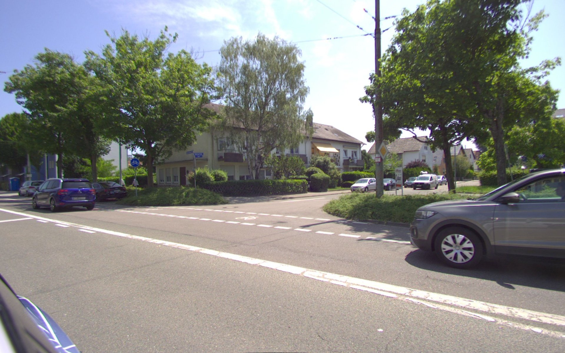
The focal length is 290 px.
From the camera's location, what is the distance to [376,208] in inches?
425

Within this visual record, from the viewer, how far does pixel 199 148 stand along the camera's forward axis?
29466 mm

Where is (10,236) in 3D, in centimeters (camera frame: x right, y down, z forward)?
(-750, 166, 822)

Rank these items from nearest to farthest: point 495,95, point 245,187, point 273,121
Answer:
point 495,95 < point 273,121 < point 245,187

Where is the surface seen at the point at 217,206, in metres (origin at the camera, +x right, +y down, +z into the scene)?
(-3.81, 1.85, 18.28)

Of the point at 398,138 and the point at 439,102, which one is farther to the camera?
the point at 398,138

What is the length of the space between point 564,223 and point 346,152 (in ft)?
144

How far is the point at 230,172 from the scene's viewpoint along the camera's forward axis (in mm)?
30412

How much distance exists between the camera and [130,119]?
19981 mm

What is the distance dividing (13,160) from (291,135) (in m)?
54.3

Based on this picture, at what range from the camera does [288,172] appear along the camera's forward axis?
29602 millimetres

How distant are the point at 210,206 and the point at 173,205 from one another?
262 centimetres

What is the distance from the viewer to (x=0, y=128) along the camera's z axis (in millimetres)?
50812

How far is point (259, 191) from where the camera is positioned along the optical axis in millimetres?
24205

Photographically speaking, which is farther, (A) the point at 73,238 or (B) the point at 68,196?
(B) the point at 68,196

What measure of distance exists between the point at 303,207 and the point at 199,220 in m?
6.83

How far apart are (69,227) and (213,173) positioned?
17714 millimetres

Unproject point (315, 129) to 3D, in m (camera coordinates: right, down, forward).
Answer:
(3.10, -3.77, 24.72)

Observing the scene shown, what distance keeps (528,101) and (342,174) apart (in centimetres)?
2416

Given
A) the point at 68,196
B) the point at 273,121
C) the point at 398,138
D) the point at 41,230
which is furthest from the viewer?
the point at 273,121

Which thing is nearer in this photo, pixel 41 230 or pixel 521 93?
pixel 41 230

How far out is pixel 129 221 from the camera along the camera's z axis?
34.6ft

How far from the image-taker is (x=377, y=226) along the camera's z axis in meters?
9.00
